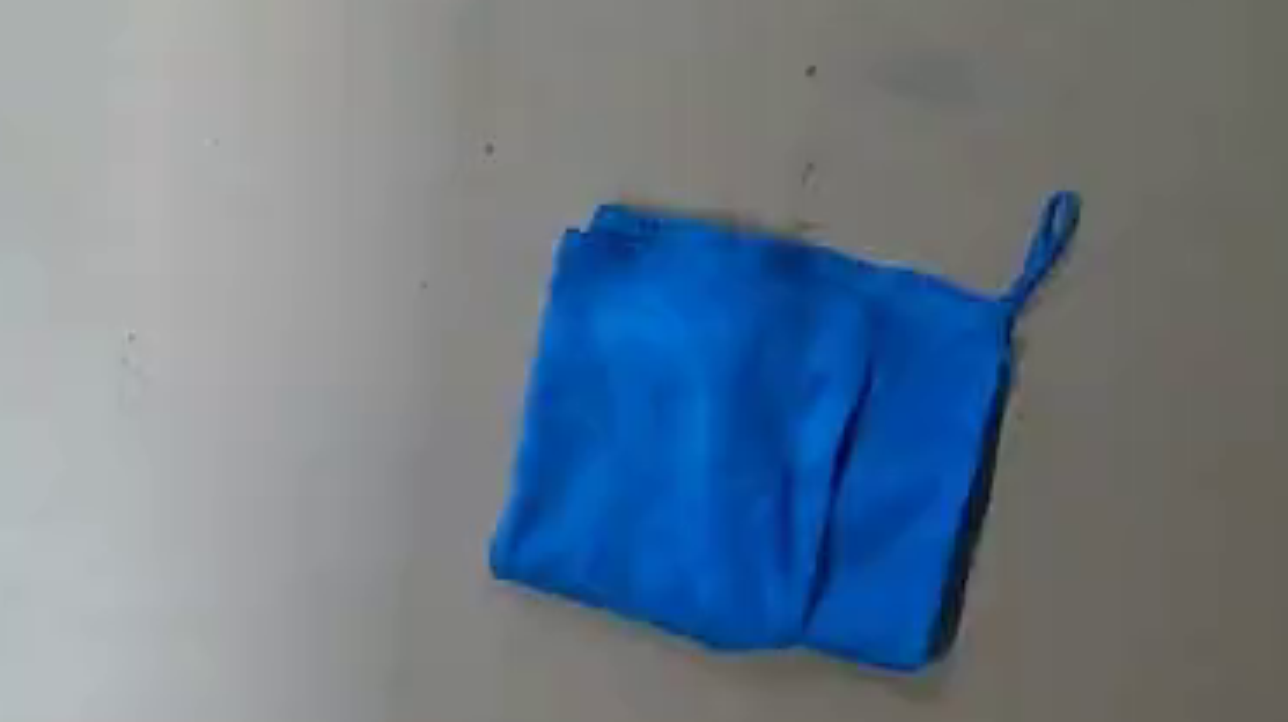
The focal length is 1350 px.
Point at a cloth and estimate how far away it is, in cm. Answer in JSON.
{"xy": [758, 411], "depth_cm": 49.1}
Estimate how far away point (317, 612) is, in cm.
52.1
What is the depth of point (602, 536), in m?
0.499
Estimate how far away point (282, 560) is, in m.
0.520
